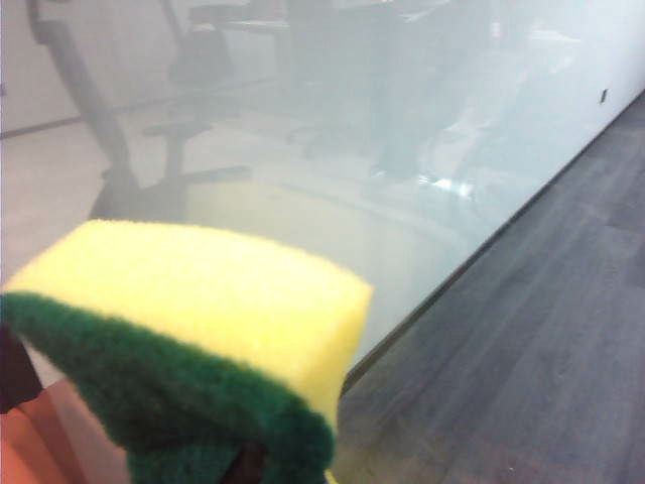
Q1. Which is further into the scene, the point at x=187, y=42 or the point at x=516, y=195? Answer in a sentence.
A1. That's the point at x=516, y=195.

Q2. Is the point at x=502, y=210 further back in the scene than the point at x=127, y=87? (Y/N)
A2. Y

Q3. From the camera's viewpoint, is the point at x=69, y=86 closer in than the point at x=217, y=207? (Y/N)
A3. Y

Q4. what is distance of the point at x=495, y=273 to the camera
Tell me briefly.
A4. Approximately 1909 millimetres.

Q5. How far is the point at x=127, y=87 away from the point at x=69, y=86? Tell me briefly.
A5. roughly 69 millimetres

